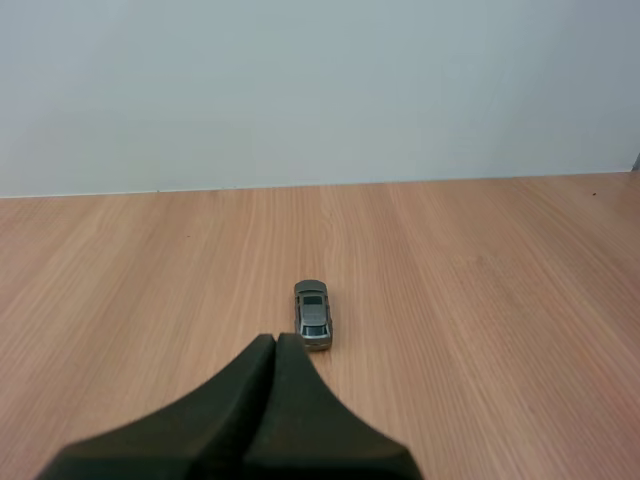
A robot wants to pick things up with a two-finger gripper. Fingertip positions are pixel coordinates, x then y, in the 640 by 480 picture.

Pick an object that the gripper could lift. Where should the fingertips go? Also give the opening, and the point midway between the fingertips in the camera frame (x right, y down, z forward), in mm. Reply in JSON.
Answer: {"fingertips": [[281, 320], [343, 314]], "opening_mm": 48, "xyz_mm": [-7, 56, 294]}

